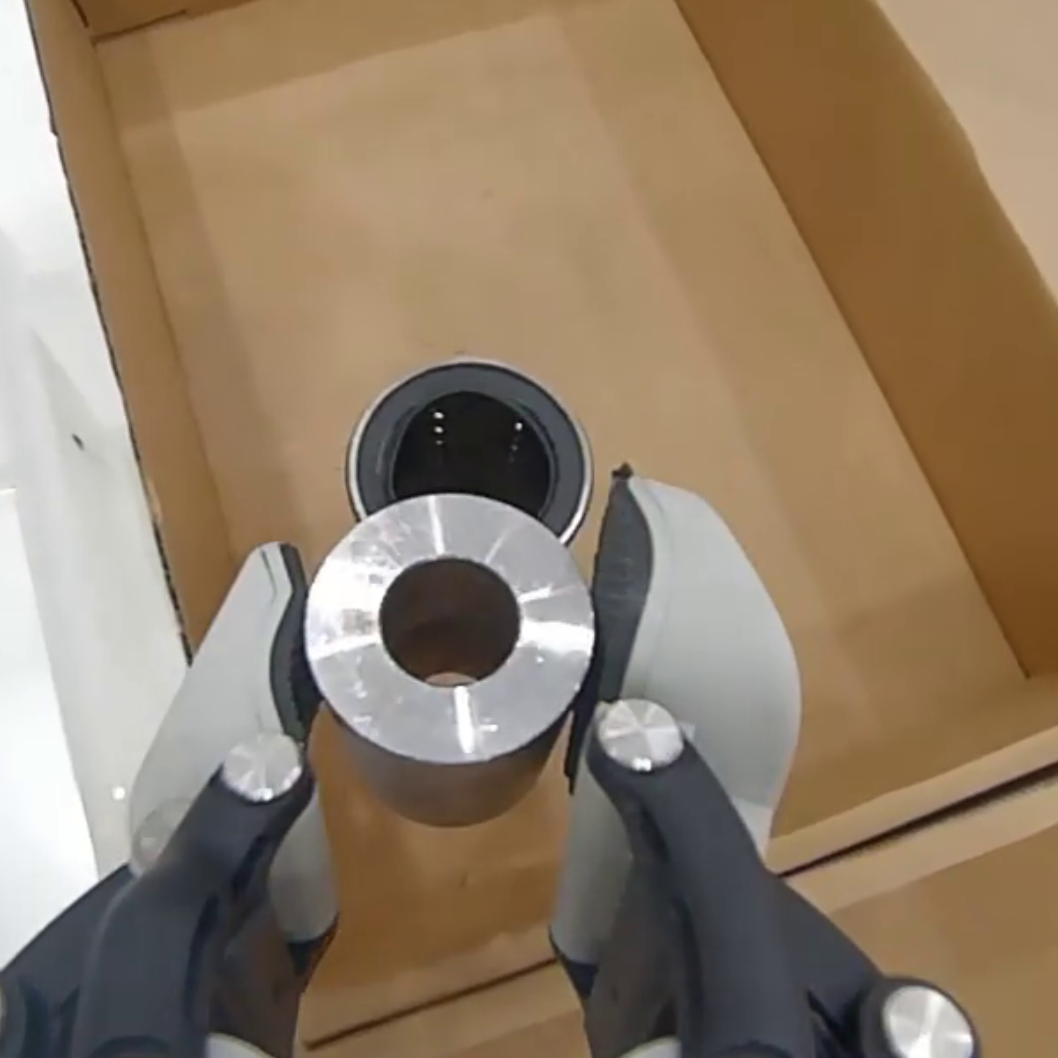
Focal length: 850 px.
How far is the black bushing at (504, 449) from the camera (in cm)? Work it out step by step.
Physical span ≈ 4.8 cm
Opposite edges: (356, 432), (588, 460)
Apparent span = √((588 − 356)² + (460 − 432)²) = 234 px
Distance from the camera = focal length × physical span / apparent span = 850 × 4.8 / 234 = 17.4 cm
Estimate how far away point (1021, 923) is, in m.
0.21
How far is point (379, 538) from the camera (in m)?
0.11
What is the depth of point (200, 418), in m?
0.25
